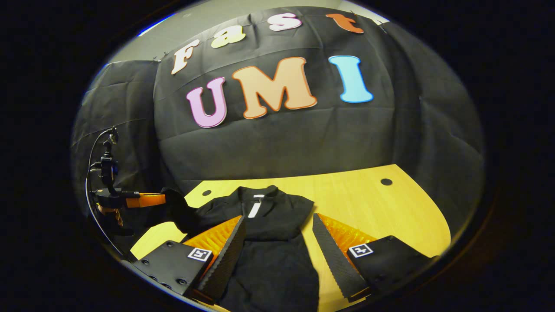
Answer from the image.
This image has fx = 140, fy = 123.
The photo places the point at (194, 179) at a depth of 36.0 inches.
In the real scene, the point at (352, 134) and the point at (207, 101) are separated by 30.9 inches, point to point.
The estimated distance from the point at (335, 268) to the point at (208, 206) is 23.1 inches.
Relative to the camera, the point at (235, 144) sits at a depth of 29.2 inches.
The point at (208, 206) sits 21.6 inches from the camera.
